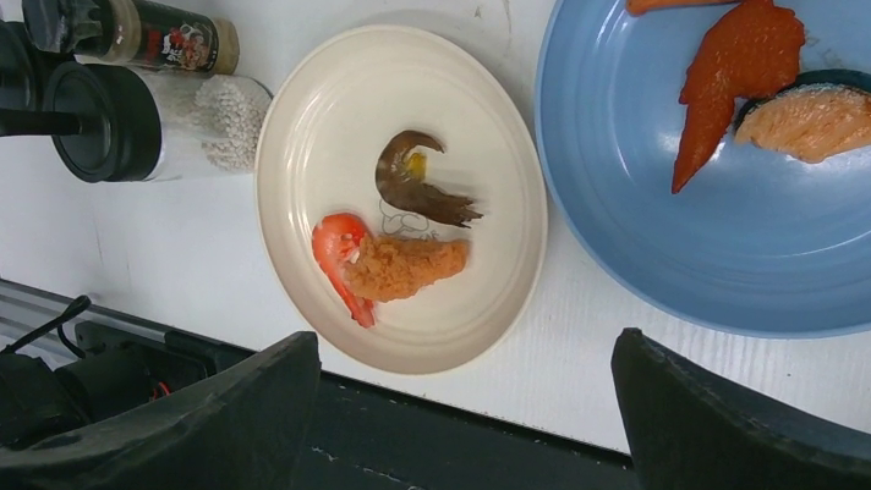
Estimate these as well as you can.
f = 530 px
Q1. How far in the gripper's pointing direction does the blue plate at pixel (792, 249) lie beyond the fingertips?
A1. 7.5 cm.

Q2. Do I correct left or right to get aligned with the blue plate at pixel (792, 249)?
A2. Right.

